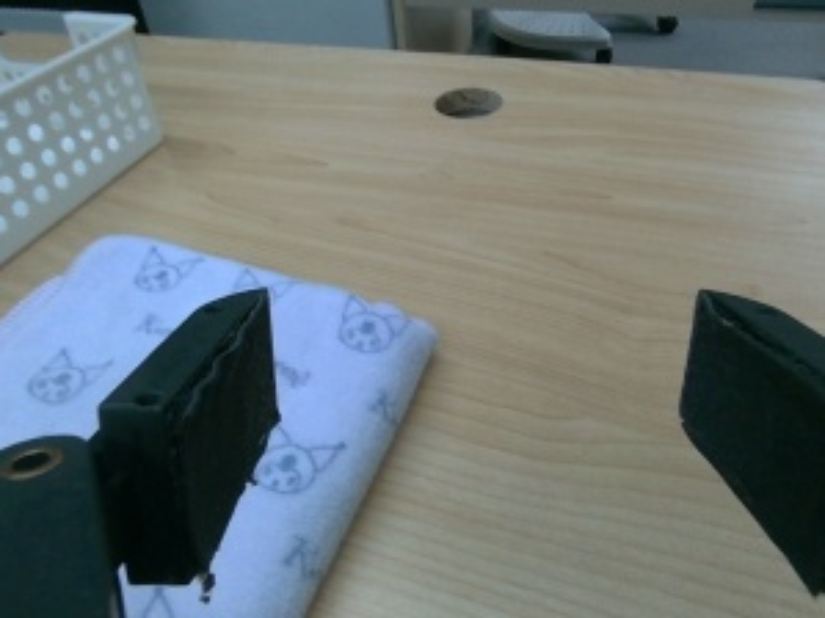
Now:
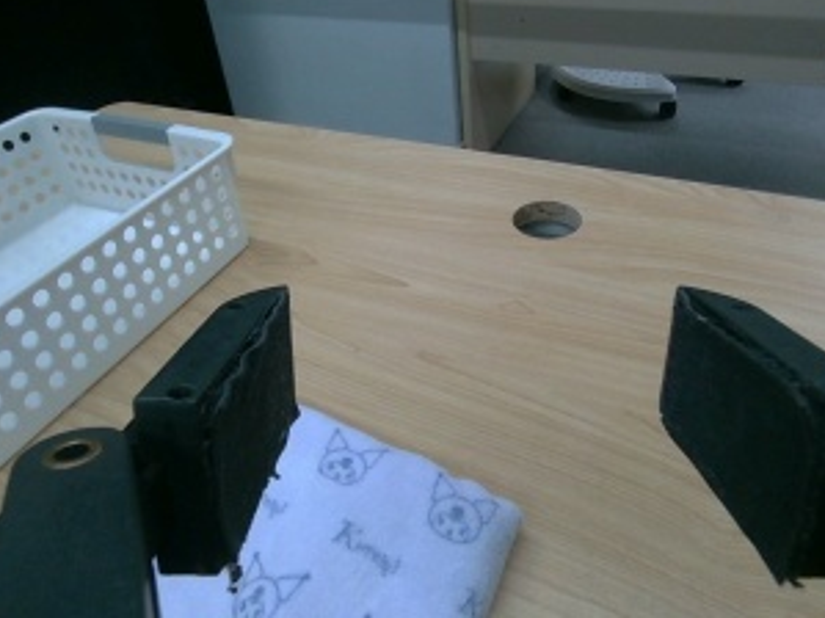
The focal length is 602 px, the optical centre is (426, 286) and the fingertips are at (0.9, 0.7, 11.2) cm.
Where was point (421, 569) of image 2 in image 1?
[331, 377]
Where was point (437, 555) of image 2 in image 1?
[347, 364]
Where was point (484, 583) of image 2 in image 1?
[396, 386]
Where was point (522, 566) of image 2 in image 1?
[438, 384]
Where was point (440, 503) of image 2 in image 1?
[350, 320]
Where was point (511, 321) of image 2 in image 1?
[431, 187]
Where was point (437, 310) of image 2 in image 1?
[357, 183]
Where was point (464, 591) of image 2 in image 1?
[375, 393]
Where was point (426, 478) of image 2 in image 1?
[336, 301]
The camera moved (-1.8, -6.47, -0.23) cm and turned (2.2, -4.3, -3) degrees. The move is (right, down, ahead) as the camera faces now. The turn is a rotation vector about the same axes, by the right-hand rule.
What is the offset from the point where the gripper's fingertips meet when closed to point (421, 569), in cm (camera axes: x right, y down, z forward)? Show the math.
Same point in image 1: (331, 377)
Lens distortion: small
Without the rotation = (331, 377) rotated by (-2.2, 4.3, 3) degrees = (371, 396)
Disparity in y = 396 − 569 = -173 px
Pixels from centre = 396 − 286 = 110 px
Depth = (focal length × move down − pixels from centre × move ahead) ÷ disparity = (602 × (-6.47) − 110 × (-0.23)) ÷ (-173) = (-3894.94 − (-25.3)) ÷ (-173) = -3869.64 ÷ (-173) = 22.4 cm
Right of the camera = (x − centre x) × depth ÷ focal length = (421 − 426) × 22.4 ÷ 602 = -0.2 cm
Down from the camera = (y − centre y) × depth ÷ focal length = (569 − 286) × 22.4 ÷ 602 = 10.5 cm
Offset = (right, down, depth) − fingertips = (-0.2, 10.5, 22.4) − (0.9, 0.7, 11.2) = (-1.1, 9.8, 11.2) cm
Between the fingers? no
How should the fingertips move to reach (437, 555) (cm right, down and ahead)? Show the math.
Same point in image 1: (347, 364)
Lens distortion: small
Without the rotation = (347, 364) rotated by (-2.2, 4.3, 3) degrees = (388, 384)
Disparity in y = 384 − 555 = -171 px
Pixels from centre = 384 − 286 = 98 px
Depth = (focal length × move down − pixels from centre × move ahead) ÷ disparity = (602 × (-6.47) − 98 × (-0.23)) ÷ (-171) = (-3894.94 − (-22.54)) ÷ (-171) = -3872.4 ÷ (-171) = 22.6 cm
Right of the camera = (x − centre x) × depth ÷ focal length = (437 − 426) × 22.6 ÷ 602 = 0.4 cm
Down from the camera = (y − centre y) × depth ÷ focal length = (555 − 286) × 22.6 ÷ 602 = 10.1 cm
Offset = (right, down, depth) − fingertips = (0.4, 10.1, 22.6) − (0.9, 0.7, 11.2) = (-0.5, 9.4, 11.4) cm
Between the fingers? no
